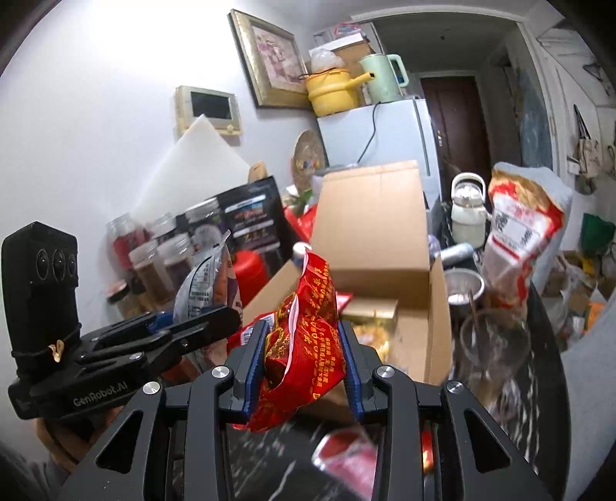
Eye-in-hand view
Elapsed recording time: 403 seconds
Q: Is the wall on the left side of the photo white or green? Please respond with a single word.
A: White
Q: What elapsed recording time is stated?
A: The stated elapsed recording time is 403 seconds.
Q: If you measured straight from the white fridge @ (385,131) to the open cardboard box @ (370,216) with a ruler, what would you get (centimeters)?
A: Roughly 67.3 cm.
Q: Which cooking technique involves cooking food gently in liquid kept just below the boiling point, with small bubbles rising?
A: Simmering
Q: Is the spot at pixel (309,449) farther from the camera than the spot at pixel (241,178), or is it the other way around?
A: The spot at pixel (241,178).
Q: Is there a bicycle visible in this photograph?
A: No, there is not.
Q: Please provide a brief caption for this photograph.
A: Gripper at a cluttered kitchen counter
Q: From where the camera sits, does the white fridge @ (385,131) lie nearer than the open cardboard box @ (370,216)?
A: No.
